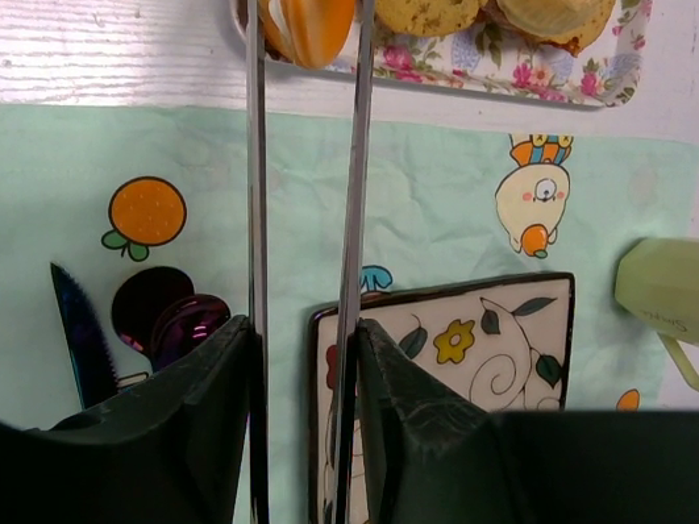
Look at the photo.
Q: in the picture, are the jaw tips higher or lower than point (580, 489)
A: The jaw tips are higher in the picture.
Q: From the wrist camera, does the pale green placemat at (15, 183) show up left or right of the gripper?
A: The pale green placemat at (15, 183) lies to the gripper's left.
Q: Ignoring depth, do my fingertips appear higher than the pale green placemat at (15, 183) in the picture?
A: No.
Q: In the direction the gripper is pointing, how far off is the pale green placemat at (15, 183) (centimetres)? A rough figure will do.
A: Along where the gripper points, the separation between its tips and the pale green placemat at (15, 183) is 9 cm.
